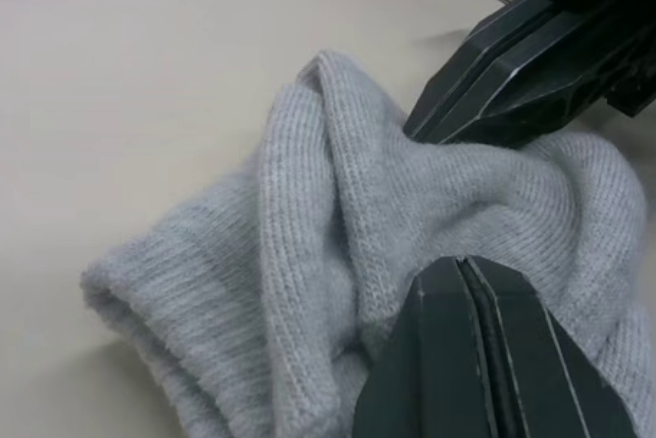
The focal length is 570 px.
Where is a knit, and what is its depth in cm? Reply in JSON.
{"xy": [259, 298], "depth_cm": 9.1}
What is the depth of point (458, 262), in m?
0.087
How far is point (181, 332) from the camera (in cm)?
8.7
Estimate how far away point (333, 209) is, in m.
0.103
